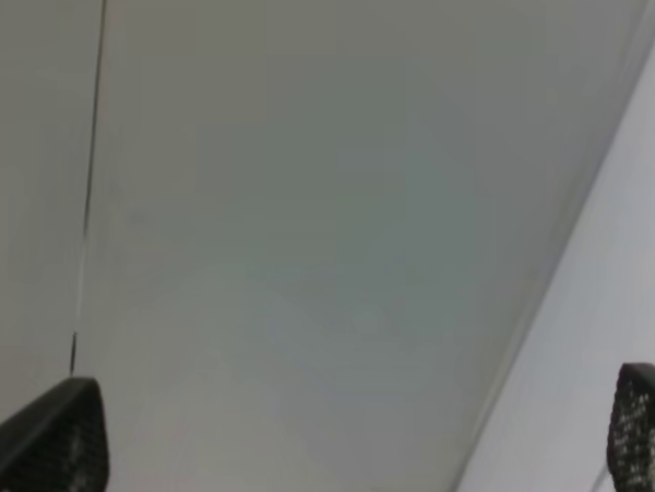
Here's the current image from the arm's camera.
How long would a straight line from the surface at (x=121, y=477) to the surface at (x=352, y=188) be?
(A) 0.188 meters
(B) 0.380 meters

B

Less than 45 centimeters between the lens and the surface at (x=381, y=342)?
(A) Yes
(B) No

B

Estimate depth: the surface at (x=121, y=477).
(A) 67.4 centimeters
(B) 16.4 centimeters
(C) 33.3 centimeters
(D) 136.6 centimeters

A

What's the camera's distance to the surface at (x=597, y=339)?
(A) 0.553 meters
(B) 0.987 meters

A

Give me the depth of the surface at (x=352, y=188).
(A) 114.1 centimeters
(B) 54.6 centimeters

B

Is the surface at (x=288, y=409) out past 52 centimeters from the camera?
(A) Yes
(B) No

A

